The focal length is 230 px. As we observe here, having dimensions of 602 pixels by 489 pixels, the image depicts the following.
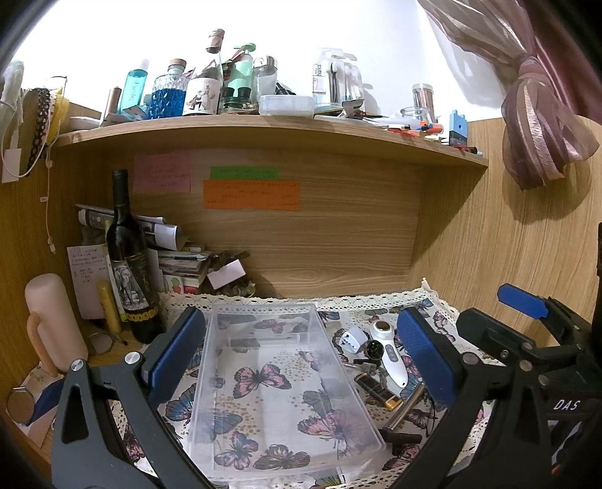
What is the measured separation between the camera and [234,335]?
1.141 ft

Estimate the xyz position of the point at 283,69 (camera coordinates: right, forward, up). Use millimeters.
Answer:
(-39, 416, 391)

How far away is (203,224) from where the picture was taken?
469mm

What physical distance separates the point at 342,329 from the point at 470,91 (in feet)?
2.023

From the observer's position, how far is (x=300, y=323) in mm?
361

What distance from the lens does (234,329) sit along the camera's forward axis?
1.129 feet

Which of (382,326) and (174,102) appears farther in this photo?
(382,326)

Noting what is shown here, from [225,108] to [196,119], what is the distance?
0.188 feet

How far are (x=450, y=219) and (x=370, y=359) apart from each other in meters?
0.339

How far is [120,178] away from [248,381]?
34.7 centimetres

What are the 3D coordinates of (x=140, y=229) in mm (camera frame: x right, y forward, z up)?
(-256, 304, 22)

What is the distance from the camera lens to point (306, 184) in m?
0.484

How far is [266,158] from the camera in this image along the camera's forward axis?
1.492 ft

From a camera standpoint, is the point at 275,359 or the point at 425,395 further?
the point at 275,359

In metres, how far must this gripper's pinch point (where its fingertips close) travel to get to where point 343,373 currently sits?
0.150

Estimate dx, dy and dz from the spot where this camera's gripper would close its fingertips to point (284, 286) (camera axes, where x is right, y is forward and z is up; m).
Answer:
(-0.038, 0.406, -0.067)

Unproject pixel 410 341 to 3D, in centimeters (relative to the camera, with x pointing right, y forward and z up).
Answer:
(4.9, 8.7, -4.4)

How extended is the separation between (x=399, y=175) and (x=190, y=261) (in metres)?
0.496

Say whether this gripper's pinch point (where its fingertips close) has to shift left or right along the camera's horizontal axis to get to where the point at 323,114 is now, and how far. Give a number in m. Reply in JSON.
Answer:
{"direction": "right", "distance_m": 0.030}

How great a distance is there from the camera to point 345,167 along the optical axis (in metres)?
0.486

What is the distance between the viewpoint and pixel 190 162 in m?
0.428

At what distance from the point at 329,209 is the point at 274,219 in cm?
12.2

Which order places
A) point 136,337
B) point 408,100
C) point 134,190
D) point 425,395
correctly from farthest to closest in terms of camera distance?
point 408,100 > point 134,190 > point 136,337 > point 425,395

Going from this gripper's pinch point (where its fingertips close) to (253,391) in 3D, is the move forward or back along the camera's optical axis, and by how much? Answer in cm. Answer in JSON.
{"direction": "forward", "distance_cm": 12.6}

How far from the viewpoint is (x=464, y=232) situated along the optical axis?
0.387m

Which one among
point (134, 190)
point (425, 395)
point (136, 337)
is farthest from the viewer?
point (134, 190)

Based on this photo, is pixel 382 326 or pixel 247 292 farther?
pixel 247 292
